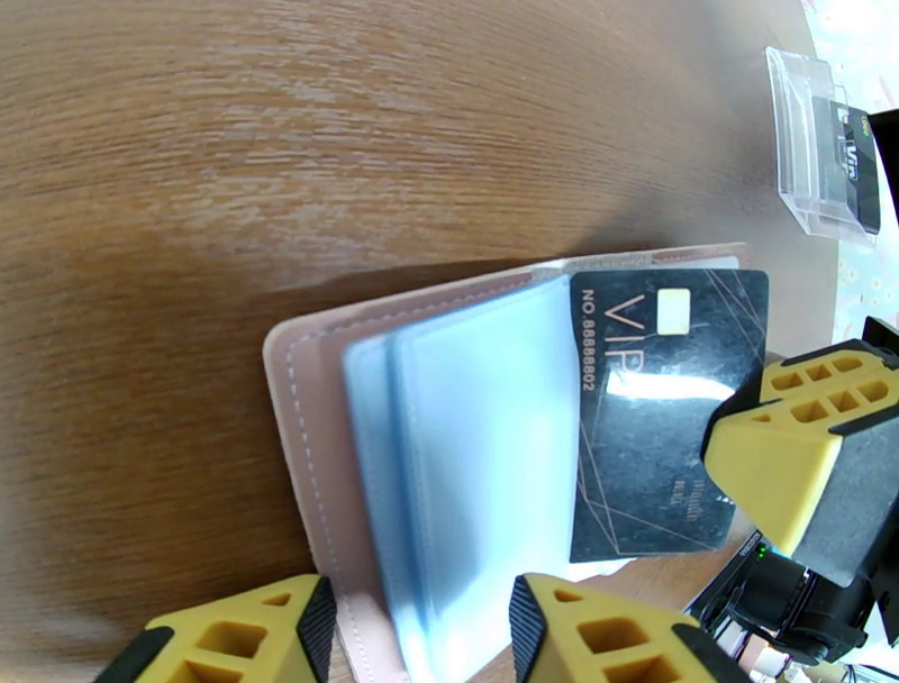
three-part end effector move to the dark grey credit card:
56 mm right; 23 mm up; 28 mm forward
